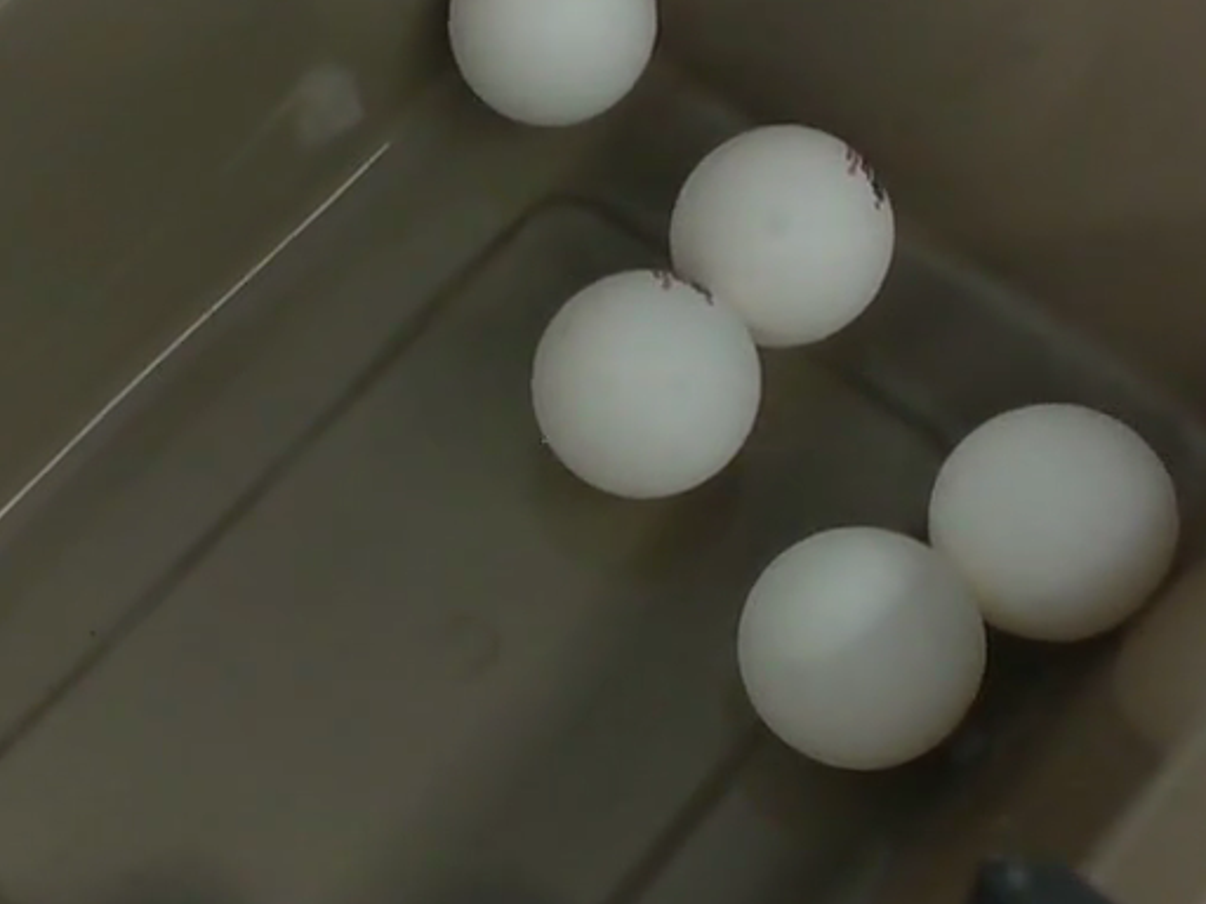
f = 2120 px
**Question:** With x growing to the right, is centre_x minus the plain ball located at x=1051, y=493's x less than zero?
**Answer:** Yes.

**Question:** Suppose the lens faces south horizontally: is the plain ball more to the east or west of the image centre?
**Answer:** West.

